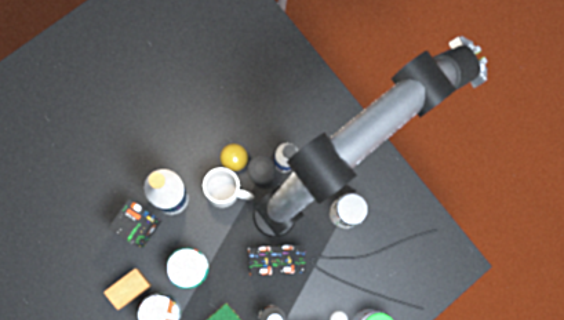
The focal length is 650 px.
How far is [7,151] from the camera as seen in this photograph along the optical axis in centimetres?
153.5

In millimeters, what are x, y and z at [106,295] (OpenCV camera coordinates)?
(-382, 300, 1443)

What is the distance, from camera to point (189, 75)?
1.597 metres

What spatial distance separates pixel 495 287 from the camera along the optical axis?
8.112ft

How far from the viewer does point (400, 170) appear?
5.247 ft

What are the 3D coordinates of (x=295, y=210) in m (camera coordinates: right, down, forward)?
(0.027, 0.095, 1.210)

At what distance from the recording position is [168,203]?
53.12 inches

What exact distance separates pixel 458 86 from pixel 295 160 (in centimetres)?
35.5

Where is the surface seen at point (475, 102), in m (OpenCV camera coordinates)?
(0.778, -0.230, 2.593)

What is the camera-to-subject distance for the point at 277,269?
1.462m

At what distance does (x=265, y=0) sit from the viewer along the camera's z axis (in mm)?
1643

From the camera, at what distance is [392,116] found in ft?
3.375

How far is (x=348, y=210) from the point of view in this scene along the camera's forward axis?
1460mm
